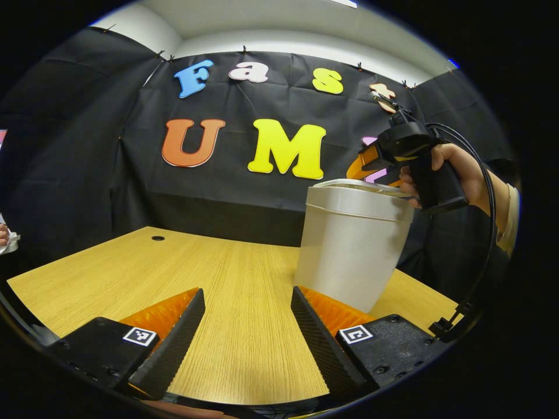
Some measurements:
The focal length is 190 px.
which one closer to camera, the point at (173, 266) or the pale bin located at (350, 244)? The pale bin located at (350, 244)
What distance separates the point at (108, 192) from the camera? 0.600 m
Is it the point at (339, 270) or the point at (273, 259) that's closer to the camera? The point at (339, 270)
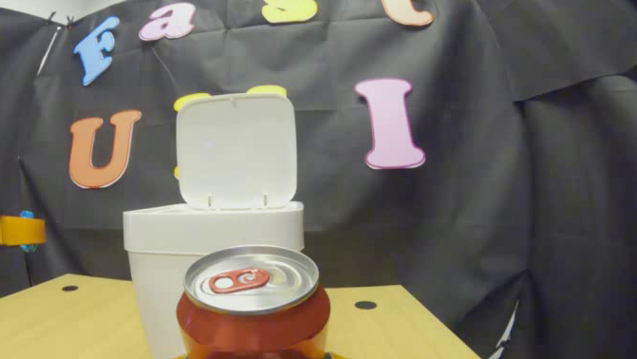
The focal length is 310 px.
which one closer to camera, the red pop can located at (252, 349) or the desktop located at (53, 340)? The red pop can
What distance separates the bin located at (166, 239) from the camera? 0.267 m
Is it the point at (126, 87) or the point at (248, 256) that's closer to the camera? The point at (248, 256)
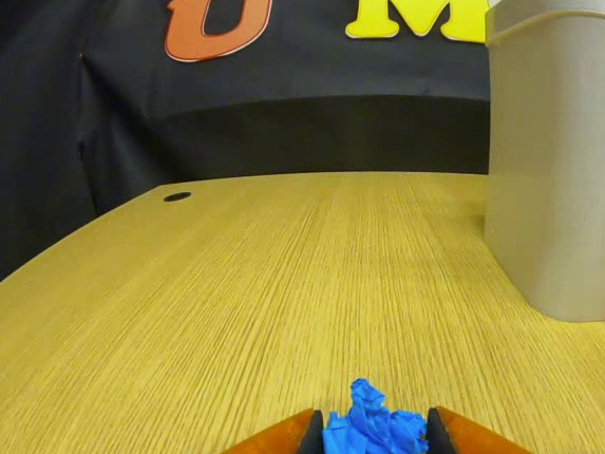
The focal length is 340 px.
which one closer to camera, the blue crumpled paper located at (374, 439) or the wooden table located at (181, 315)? The blue crumpled paper
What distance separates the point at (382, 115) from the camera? 0.591 m
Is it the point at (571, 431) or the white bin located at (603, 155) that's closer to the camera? The point at (571, 431)
